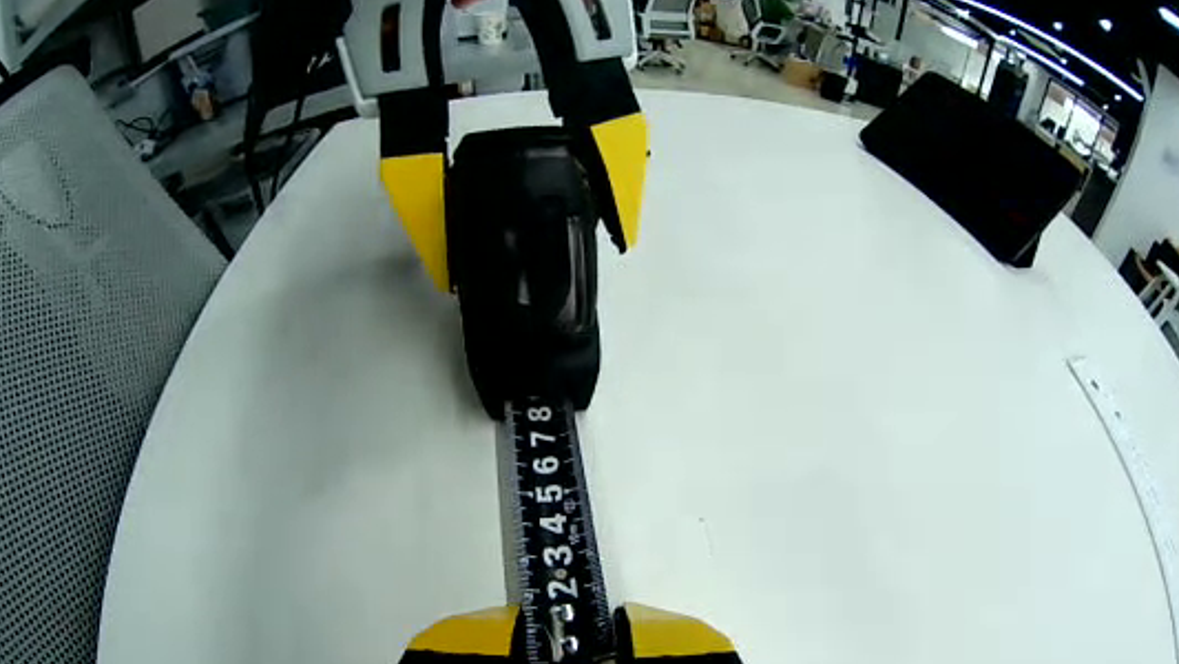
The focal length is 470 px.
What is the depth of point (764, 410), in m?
0.171
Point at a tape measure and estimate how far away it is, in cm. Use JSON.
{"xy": [567, 614], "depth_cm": 11.5}
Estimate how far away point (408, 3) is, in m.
0.105
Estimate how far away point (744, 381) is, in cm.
18.0
